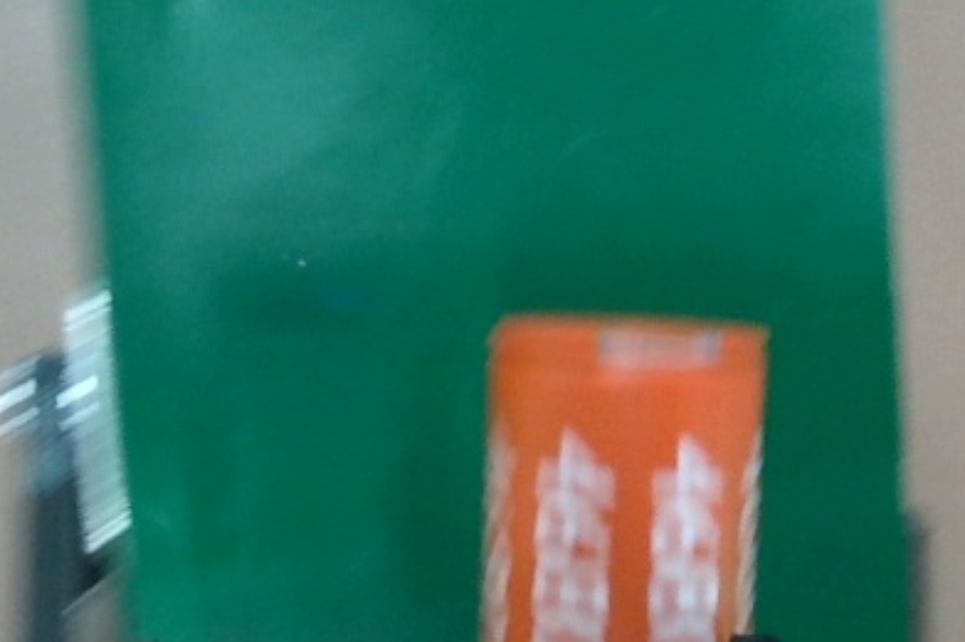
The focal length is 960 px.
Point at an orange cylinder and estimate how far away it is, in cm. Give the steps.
Location: (623, 418)
Opposite edges: (482, 592), (751, 601)
Size in pixels = √((751 - 482)² + (601 - 592)²) = 269 px
Physical size ≈ 4.3 cm
Depth = focal length · physical size / size in pixels = 960 · 4.3 / 269 = 15.3 cm
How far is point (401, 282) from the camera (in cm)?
17.2
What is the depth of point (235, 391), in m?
0.170
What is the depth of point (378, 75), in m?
0.169
